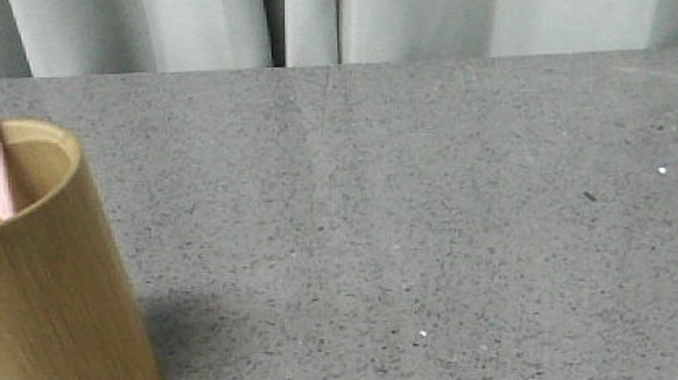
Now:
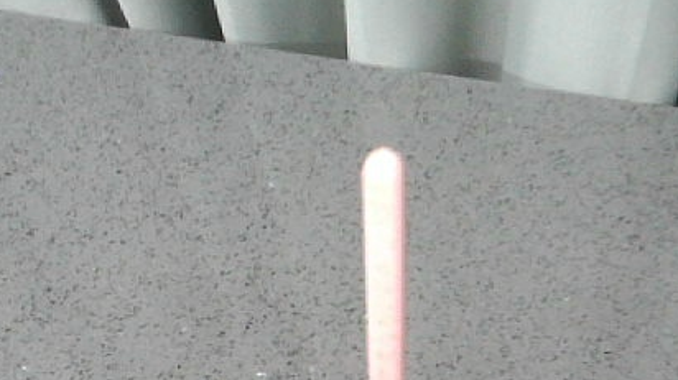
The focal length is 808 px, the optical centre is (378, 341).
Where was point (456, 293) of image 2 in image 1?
[115, 178]
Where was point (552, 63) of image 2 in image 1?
[180, 55]
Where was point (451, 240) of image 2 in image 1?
[111, 153]
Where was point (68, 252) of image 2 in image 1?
out of view
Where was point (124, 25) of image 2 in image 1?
out of view
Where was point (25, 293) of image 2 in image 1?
out of view
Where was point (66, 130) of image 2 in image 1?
out of view
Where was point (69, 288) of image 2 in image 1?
out of view
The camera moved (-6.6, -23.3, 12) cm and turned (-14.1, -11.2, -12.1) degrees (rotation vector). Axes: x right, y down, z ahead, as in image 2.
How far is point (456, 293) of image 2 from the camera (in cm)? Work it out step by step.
Match in image 1: (115, 178)
Lens distortion: small
Corrected for the turn = (115, 178) rotated by (14.1, 11.2, 12.1) degrees = (328, -71)
Disparity in y = -71 - 293 = -364 px
Pixels from centre = -71 - 341 = -412 px
Depth = (focal length × move down - pixels from centre × move ahead) / disparity = (808 × (-23.3) - (-412) × 12) / (-364) = (-18826.4 - (-4944)) / (-364) = -13882.4 / (-364) = 38.1 cm
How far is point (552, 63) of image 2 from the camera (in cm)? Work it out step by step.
Match in image 1: (180, 55)
Lens distortion: small
Corrected for the turn = (180, 55) rotated by (14.1, 11.2, 12.1) degrees = (419, -209)
Disparity in y = -209 - 63 = -272 px
Pixels from centre = -209 - 341 = -550 px
Depth = (focal length × move down - pixels from centre × move ahead) / disparity = (808 × (-23.3) - (-550) × 12) / (-272) = (-18826.4 - (-6600)) / (-272) = -12226.4 / (-272) = 44.9 cm
